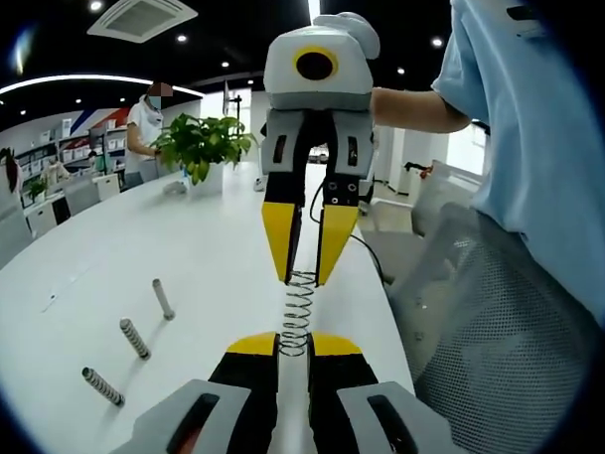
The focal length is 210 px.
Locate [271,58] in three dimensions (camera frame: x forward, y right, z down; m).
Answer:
(0.104, -0.019, -0.111)

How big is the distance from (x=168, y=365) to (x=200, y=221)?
415 mm

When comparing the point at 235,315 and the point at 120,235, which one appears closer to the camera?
the point at 235,315

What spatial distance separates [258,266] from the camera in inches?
13.42

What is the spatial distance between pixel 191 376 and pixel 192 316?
8.9cm

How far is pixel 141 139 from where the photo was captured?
1.006 m

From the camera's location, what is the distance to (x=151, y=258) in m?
0.329

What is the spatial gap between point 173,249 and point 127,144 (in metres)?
1.249

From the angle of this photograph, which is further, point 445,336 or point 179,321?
point 179,321

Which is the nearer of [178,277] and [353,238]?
[178,277]

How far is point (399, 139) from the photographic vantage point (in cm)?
412.7

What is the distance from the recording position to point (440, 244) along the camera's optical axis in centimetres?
23.7

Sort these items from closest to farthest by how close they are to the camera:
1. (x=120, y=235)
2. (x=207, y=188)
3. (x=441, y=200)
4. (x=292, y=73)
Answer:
1. (x=292, y=73)
2. (x=120, y=235)
3. (x=207, y=188)
4. (x=441, y=200)

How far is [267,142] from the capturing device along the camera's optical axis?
0.140 m

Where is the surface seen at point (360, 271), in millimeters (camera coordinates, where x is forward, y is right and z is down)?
(342, 98, 75)

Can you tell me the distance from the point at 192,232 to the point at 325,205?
422 mm

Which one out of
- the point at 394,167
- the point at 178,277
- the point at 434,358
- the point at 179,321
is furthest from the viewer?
the point at 394,167

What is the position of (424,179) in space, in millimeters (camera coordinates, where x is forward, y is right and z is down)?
(2779, 1876, -747)

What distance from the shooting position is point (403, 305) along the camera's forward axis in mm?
257

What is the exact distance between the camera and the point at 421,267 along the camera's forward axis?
0.835ft

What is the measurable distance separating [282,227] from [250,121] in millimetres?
5724

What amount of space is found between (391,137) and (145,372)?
5.414 m

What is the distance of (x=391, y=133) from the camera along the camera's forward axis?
4.395 metres
